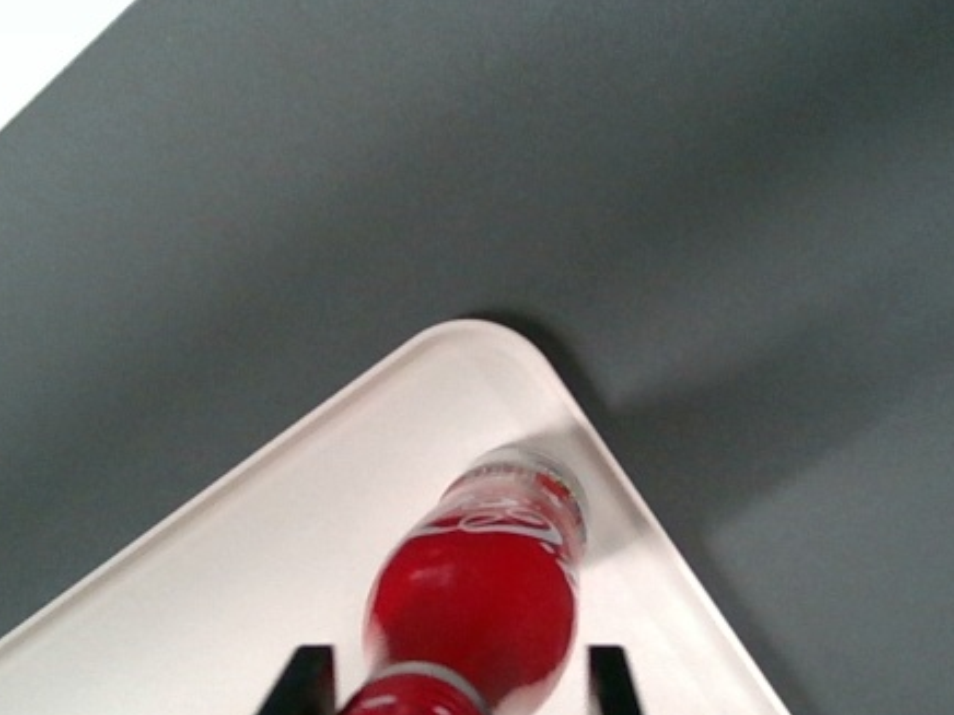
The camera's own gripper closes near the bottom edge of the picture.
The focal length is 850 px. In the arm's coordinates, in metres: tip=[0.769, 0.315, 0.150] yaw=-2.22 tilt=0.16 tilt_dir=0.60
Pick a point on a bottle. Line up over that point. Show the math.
Bottle: pixel (471, 611)
Spot straight below the gripper: (449, 688)
Offset right in the image ≈ 0.002 m
Offset up in the image ≈ 0.011 m
Image right, in the arm's axes = (cos(yaw), sin(yaw)) = (cos(-2.22), sin(-2.22)) = (-0.605, -0.797)
Image up, in the arm's axes = (-sin(yaw), cos(yaw)) = (0.797, -0.605)
Move = offset right · image right + offset up · image up = 0.002 · (-0.605, -0.797) + 0.011 · (0.797, -0.605) = (0.008, -0.008) m
Goal = tip + move = (0.769, 0.315) + (0.008, -0.008) = (0.777, 0.307) m
Length of the move = √(0.008² + (-0.008)²) = 0.011 m
Lined up before the move (within 0.02 m)? 0.011 < 0.02, so yes
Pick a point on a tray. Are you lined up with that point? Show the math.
Tray: pixel (165, 648)
Spot straight below the gripper: (449, 688)
Offset right in the image ≈ -0.149 m
Offset up in the image ≈ -0.057 m, after correcting for the viewing angle (in raw pixels, the point is above the landing spot)
Image right, in the arm's axes = (cos(yaw), sin(yaw)) = (cos(-2.22), sin(-2.22)) = (-0.605, -0.797)
Image up, in the arm's axes = (-sin(yaw), cos(yaw)) = (0.797, -0.605)
Move = offset right · image right + offset up · image up = -0.149 · (-0.605, -0.797) + (-0.057) · (0.797, -0.605) = (0.045, 0.153) m
Goal = tip + move = (0.769, 0.315) + (0.045, 0.153) = (0.814, 0.468) m
Length of the move = √(0.045² + 0.153²) = 0.159 m
Lined up (within 0.02 m)? 0.159 ≥ 0.02, so no
